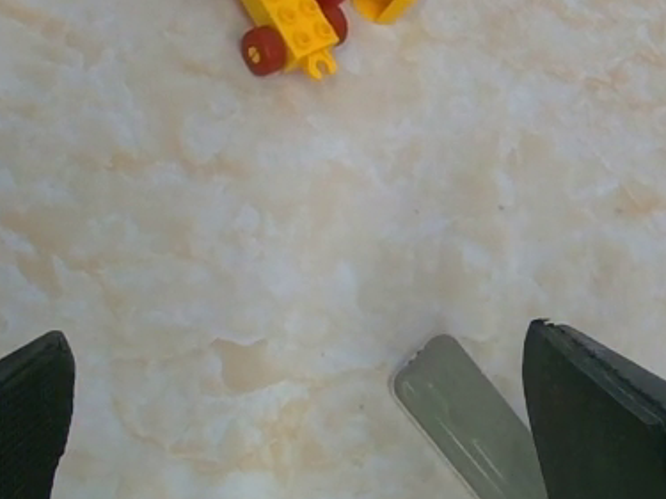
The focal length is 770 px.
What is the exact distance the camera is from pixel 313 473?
0.40 meters

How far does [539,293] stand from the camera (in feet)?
1.61

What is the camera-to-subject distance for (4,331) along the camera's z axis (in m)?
0.35

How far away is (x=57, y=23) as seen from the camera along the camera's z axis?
0.41 m

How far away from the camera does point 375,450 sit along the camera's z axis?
0.42 m

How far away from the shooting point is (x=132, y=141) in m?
0.41

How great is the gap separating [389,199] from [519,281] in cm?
10.0

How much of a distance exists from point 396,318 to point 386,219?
60mm

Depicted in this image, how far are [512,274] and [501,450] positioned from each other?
0.11m

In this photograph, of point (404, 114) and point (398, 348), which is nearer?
point (398, 348)

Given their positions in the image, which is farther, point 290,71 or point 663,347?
point 663,347

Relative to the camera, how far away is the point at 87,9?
41.5 cm

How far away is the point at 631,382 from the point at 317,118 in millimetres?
357

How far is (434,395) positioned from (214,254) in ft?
0.48

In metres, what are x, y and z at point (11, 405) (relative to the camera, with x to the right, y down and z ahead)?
(-0.047, 0.023, 0.109)

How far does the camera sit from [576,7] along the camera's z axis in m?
0.58

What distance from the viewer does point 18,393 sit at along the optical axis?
113 mm

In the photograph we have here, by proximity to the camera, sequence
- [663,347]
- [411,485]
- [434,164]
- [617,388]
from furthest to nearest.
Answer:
[663,347] > [434,164] > [411,485] > [617,388]

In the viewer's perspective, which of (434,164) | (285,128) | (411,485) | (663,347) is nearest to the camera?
(411,485)

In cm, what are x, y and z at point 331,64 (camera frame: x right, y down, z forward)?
(-0.1, -10.7, 44.4)

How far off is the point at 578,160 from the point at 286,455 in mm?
292

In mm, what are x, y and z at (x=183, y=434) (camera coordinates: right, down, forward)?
(-74, 91, 377)

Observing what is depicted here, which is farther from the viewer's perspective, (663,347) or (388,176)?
(663,347)
